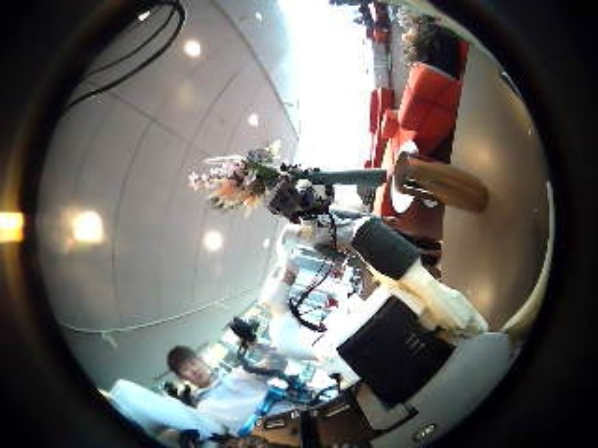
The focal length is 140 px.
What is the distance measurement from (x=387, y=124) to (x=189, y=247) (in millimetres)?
3477

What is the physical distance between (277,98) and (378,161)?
3032 mm

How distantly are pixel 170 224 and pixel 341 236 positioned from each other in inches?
75.37

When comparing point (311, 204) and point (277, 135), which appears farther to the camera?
point (277, 135)

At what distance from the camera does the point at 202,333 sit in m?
1.894

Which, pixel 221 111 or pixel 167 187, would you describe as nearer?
pixel 167 187

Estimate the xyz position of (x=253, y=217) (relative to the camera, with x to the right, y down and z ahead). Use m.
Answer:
(-0.868, -0.077, 2.899)

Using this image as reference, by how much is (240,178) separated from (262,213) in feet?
9.382

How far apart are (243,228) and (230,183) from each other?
245.5cm

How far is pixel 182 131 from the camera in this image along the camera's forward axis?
1.198 meters

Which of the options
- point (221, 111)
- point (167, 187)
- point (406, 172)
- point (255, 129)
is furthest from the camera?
point (255, 129)

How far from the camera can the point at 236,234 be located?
8.254 feet

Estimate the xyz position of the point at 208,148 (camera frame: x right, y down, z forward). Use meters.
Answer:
(-1.184, -1.001, 1.616)

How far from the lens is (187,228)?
5.244ft

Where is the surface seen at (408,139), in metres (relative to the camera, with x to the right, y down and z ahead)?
(1.413, -1.022, 1.279)

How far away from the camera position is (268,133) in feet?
8.873

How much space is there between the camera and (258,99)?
2.162 m

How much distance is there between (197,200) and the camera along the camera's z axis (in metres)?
1.667

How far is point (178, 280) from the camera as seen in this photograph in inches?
59.29

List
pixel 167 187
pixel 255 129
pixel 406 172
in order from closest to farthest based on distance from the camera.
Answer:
pixel 406 172 < pixel 167 187 < pixel 255 129

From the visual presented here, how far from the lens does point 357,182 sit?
1.053ft

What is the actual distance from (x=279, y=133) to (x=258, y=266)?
332.2cm
